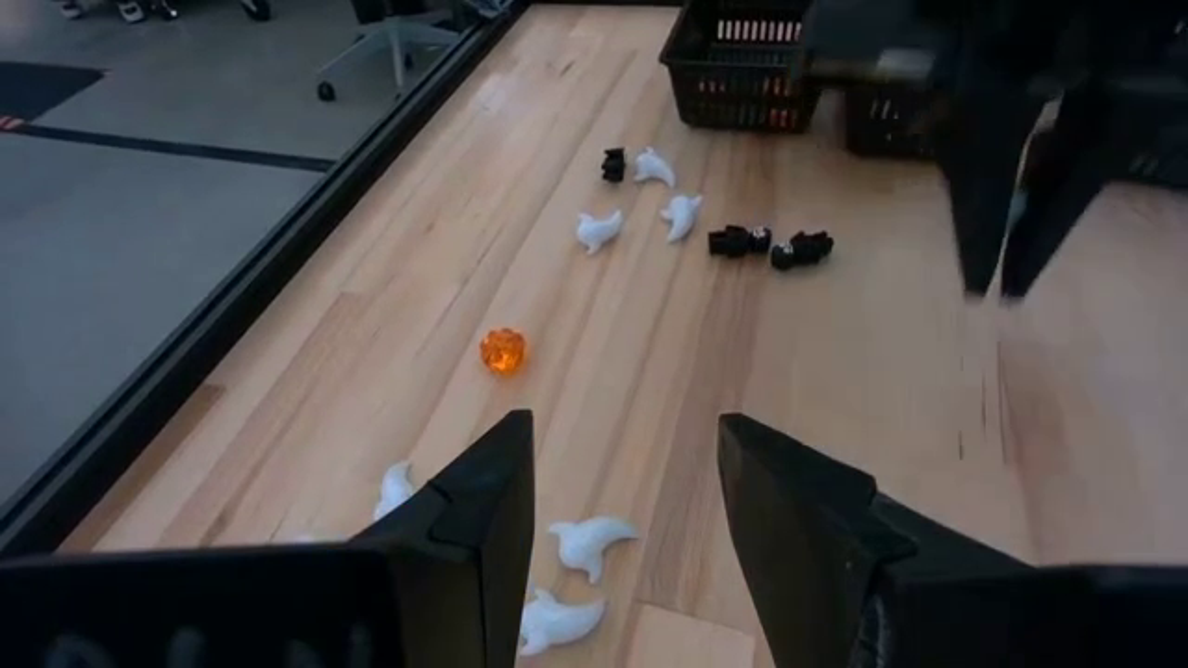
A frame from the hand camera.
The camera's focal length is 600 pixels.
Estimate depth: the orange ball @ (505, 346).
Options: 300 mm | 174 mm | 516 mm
300 mm
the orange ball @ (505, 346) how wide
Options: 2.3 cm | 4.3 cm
2.3 cm
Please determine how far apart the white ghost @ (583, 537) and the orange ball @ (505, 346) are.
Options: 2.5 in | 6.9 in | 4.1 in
4.1 in
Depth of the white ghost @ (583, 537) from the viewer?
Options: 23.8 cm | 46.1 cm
23.8 cm
